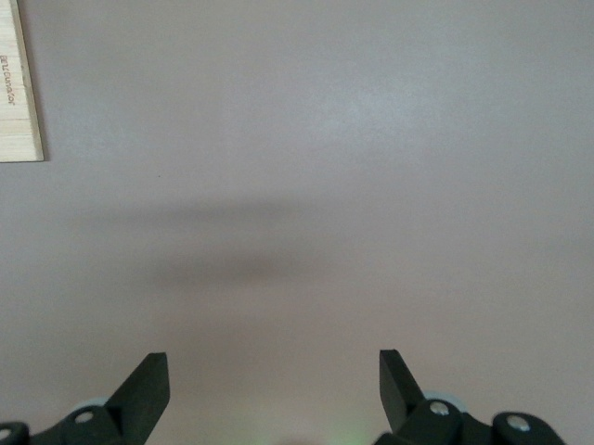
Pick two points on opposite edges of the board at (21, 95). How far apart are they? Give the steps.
Actual span ≈ 19.5 cm
Endpoints: (21, 28), (21, 160)
Span in the image = 160 − 28 = 132 px
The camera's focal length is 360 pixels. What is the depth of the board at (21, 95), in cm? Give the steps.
Depth = focal length × actual span ÷ span in the image = 360 × 19.5 ÷ 132 = 53.2 cm
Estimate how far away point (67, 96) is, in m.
0.55
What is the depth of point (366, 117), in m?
0.55
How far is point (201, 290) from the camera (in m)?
0.61
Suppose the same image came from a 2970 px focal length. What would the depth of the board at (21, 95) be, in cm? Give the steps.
Depth = focal length × actual span ÷ span in the image = 2970 × 19.5 ÷ 132 = 438.8 cm
